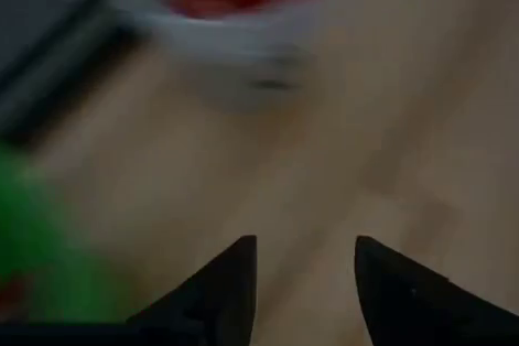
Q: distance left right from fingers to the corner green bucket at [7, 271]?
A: Left 18.8 cm
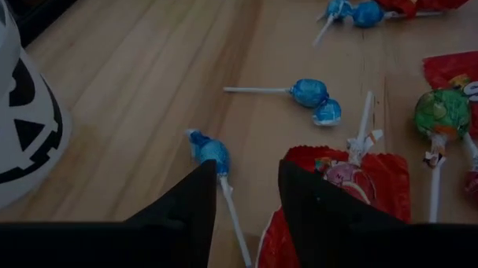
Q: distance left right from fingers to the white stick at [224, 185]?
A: Left 1.2 cm
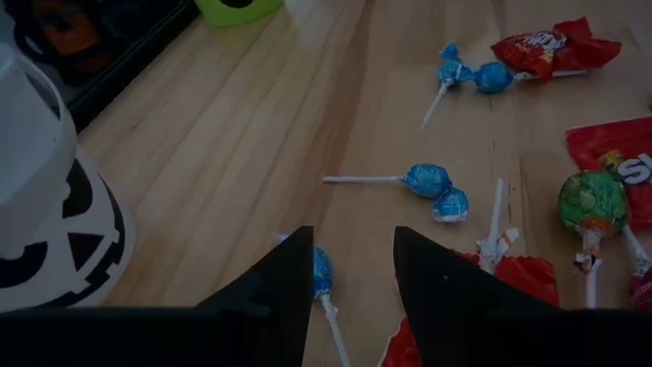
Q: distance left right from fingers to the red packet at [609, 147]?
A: Right 14.8 cm
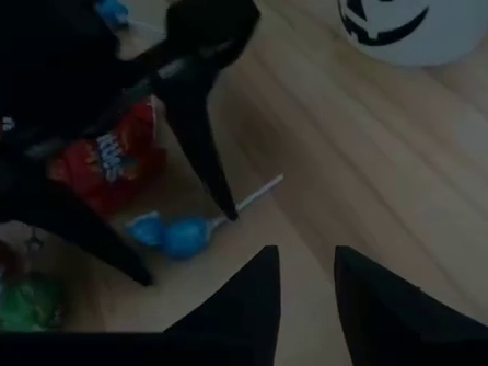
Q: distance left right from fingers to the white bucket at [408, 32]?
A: Right 7.4 cm
